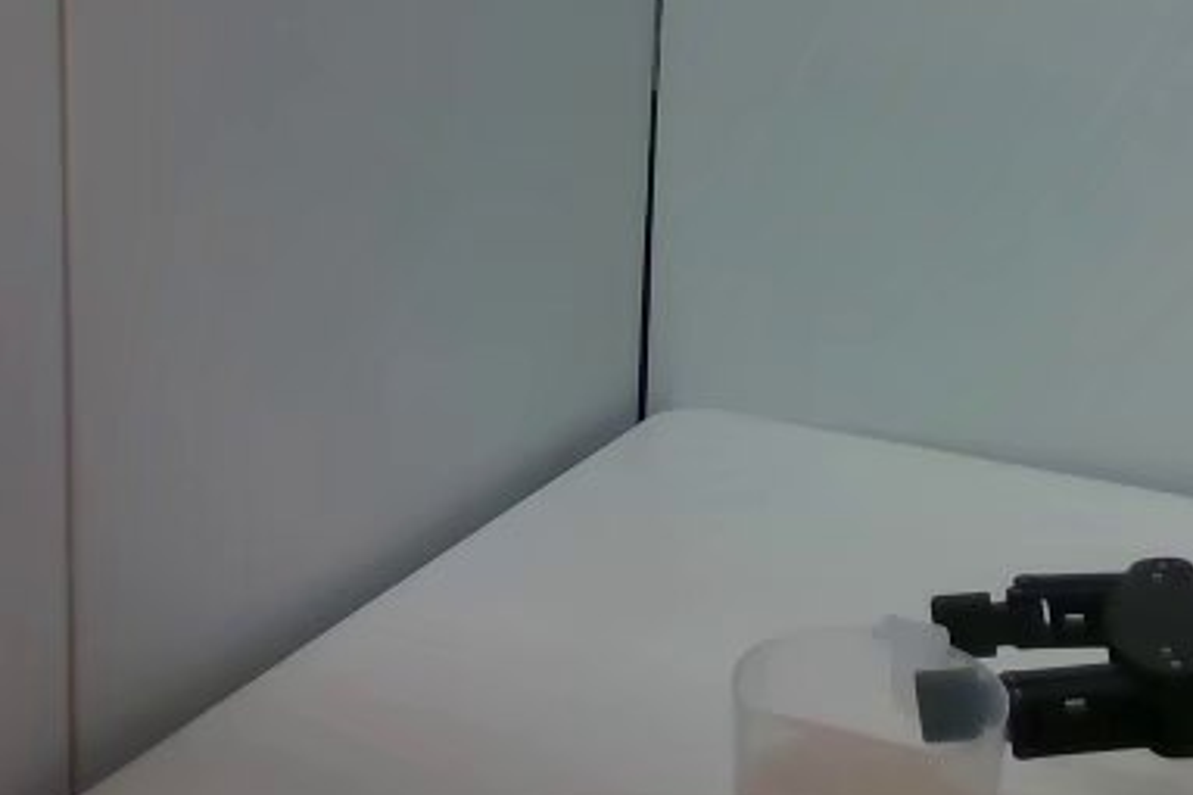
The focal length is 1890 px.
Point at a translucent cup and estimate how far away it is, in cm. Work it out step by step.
Pixel: (845, 756)
Endpoints: (734, 694), (1003, 746)
Apparent span = sqrt((1003 - 734)^2 + (746 - 694)^2) = 274 px
Actual span: about 7.1 cm
Depth = focal length * actual span / apparent span = 1890 * 7.1 / 274 = 49.0 cm
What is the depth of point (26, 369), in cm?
54.2
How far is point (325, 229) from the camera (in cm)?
67.1
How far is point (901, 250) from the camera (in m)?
0.887
